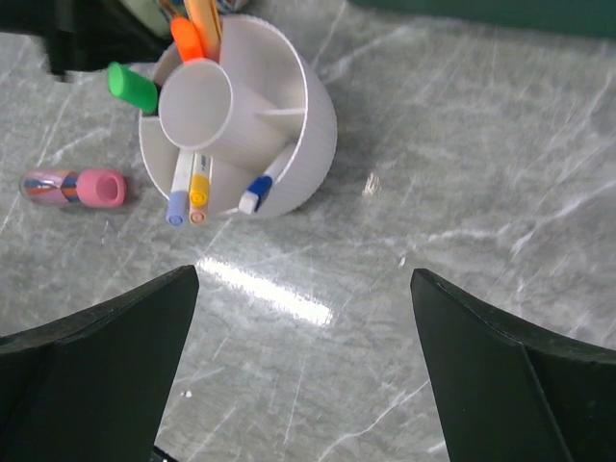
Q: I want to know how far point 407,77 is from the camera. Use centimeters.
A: 32.5 cm
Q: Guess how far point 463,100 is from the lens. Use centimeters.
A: 30.8 cm
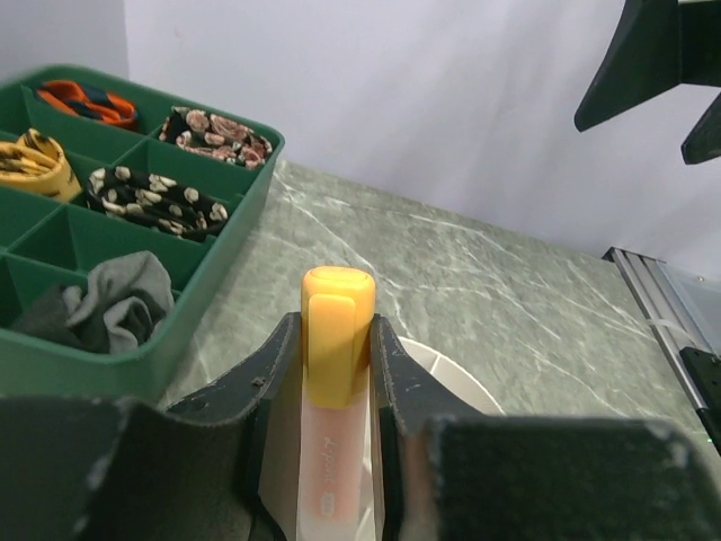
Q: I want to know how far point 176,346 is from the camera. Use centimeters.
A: 29.1 cm
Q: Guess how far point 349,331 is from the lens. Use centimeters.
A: 13.6 cm
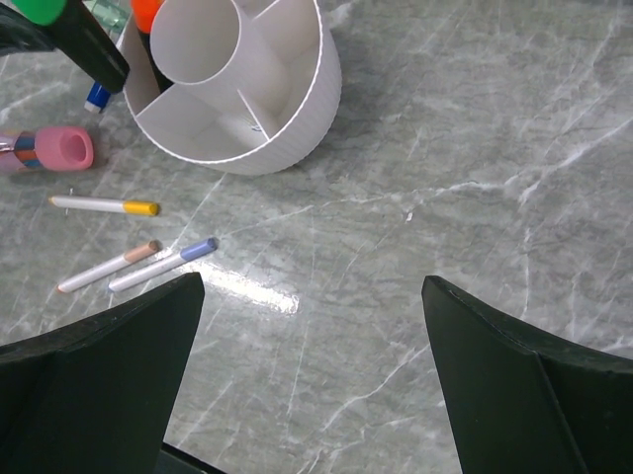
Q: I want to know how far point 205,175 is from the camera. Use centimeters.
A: 36.4 cm
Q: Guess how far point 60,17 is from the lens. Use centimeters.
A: 18.2 cm
